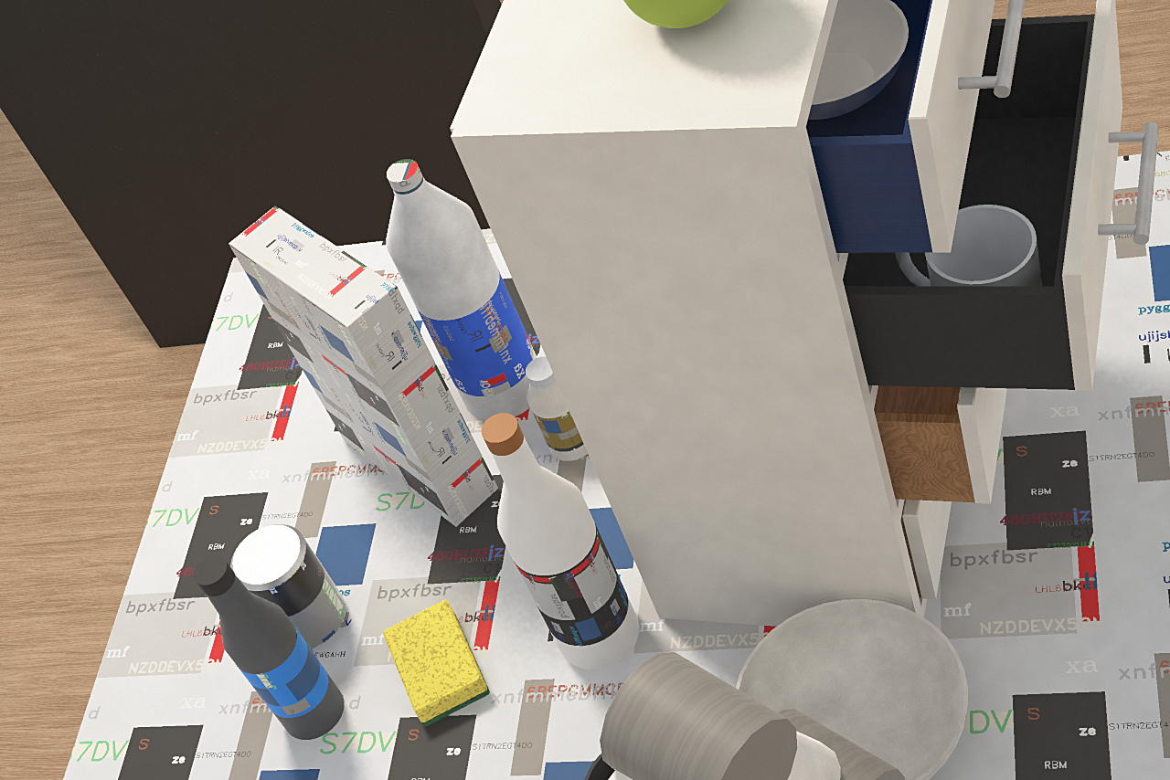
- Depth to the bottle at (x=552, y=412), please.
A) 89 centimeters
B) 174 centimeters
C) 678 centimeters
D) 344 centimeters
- B) 174 centimeters
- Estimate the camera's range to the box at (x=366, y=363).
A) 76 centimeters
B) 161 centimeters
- B) 161 centimeters
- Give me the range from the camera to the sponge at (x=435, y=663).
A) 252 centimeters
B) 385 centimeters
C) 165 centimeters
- C) 165 centimeters
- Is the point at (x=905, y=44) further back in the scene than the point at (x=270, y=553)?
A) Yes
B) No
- B) No
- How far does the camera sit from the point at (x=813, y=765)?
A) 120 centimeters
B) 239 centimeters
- A) 120 centimeters
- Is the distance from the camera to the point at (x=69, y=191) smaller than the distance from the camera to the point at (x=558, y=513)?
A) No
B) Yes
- A) No
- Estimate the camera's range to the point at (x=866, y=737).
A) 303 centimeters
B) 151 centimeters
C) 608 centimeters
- B) 151 centimeters
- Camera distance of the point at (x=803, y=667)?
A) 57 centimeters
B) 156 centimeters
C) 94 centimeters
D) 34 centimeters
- B) 156 centimeters
